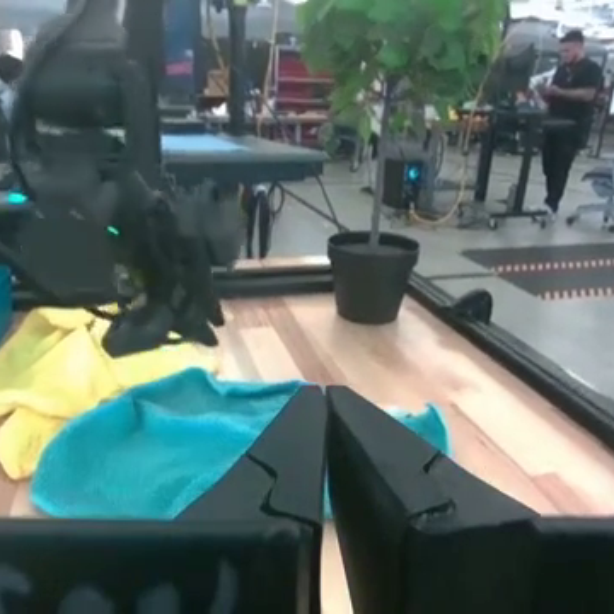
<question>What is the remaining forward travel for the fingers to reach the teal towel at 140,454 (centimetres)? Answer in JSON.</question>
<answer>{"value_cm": 27.7}</answer>
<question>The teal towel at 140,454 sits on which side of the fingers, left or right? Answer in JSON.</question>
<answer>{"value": "left"}</answer>
